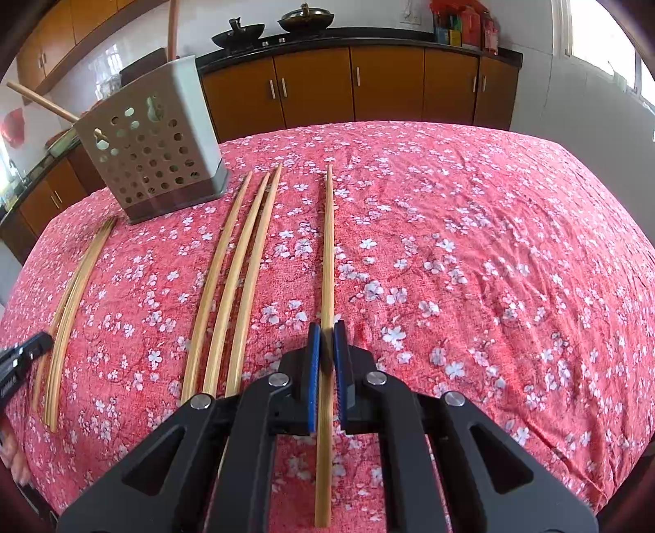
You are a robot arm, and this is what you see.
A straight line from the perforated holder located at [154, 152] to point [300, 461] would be 0.253 m long.
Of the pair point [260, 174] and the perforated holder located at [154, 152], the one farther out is point [260, 174].
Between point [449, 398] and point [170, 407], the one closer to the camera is point [449, 398].
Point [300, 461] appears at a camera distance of 0.089 m.
